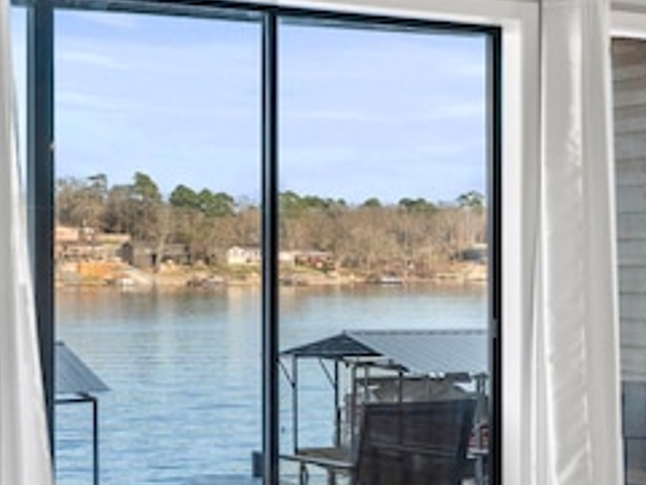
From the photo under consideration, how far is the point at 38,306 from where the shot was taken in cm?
435

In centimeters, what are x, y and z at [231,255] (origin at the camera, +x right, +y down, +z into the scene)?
(-30, 4, 471)

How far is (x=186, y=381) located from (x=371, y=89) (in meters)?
1.20

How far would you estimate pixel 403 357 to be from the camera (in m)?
5.02

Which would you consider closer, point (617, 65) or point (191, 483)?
point (191, 483)

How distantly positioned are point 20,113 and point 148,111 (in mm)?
428

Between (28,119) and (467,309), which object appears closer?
(28,119)

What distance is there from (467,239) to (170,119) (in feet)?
3.97

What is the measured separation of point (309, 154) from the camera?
485 centimetres

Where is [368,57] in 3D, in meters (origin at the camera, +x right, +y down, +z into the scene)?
(0.15, -0.63, 4.99)

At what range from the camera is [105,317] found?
4.50 metres

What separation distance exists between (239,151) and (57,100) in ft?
2.09

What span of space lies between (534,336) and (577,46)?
39.4 inches

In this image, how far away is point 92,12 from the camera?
14.7 feet

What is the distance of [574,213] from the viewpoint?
198 inches

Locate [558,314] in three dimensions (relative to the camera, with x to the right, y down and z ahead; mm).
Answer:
(803, 248, 5013)

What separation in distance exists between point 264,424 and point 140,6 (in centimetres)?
140

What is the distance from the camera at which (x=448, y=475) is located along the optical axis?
5087 millimetres

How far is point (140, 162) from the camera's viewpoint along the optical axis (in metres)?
4.56

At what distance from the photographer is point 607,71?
512 centimetres
